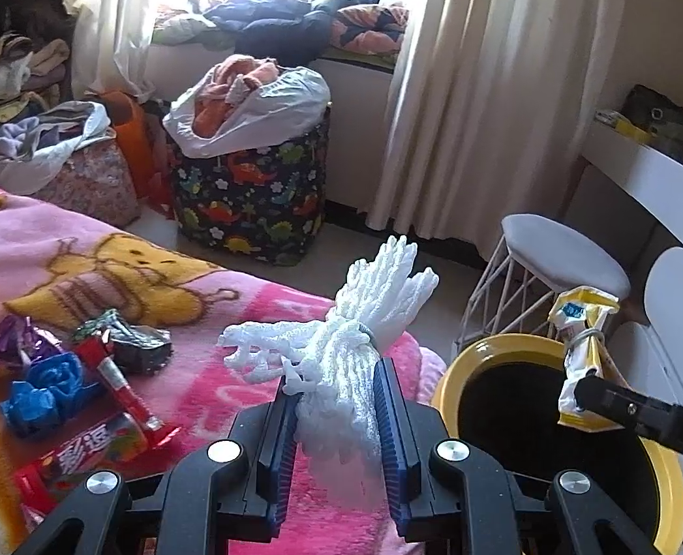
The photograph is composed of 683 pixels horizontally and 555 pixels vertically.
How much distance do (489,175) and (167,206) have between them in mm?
1207

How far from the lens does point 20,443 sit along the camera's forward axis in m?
0.18

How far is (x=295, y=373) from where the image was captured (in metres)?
0.11

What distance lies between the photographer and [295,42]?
4.022 feet

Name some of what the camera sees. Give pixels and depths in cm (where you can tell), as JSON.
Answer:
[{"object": "dinosaur-print basket", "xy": [248, 192], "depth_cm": 112.7}, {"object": "curtain", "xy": [464, 61], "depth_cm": 107.6}, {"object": "white stool", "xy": [556, 264], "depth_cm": 75.5}, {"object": "yellow-rimmed bin", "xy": [667, 473]}]

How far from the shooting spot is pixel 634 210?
121.0 centimetres

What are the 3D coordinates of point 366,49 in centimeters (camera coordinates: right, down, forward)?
(9.0, -80.1, 124.9)

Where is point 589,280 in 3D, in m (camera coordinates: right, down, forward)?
(0.515, 0.006, 0.721)

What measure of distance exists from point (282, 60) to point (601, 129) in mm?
1113

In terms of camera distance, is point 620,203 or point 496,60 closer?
point 496,60

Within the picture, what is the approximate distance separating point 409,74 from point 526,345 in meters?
1.02

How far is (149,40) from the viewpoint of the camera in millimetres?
1314

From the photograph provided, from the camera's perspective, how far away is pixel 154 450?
0.22m

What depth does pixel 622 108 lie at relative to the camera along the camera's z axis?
108.0 centimetres

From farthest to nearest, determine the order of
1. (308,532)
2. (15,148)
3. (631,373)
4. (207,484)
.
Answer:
(15,148) > (631,373) > (308,532) > (207,484)

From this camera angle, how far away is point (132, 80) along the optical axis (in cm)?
136.8

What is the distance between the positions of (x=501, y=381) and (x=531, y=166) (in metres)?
1.06

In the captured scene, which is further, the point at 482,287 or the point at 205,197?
the point at 205,197
